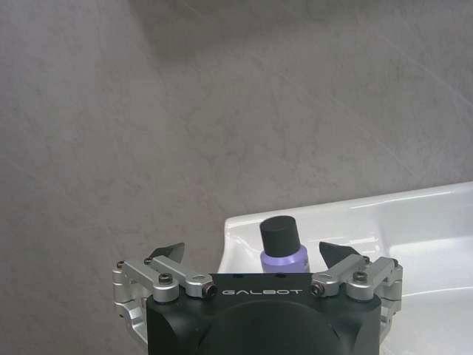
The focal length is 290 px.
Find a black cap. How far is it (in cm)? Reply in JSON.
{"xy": [279, 234], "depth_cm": 24.7}
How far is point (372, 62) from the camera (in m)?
0.365
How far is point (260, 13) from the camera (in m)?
0.367
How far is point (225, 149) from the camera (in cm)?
42.2
